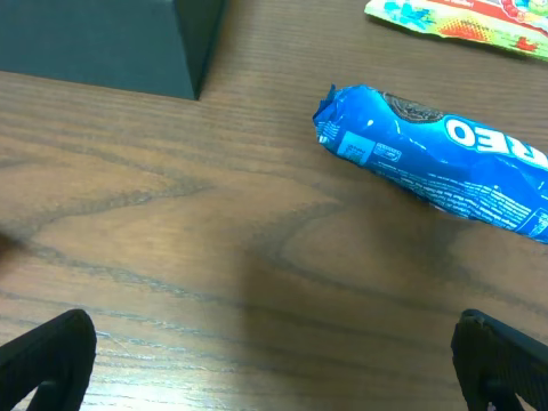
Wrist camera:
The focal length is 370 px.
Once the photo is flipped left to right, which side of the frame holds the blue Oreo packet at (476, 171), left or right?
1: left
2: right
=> 1
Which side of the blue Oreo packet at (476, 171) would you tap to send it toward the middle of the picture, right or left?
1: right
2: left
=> 1
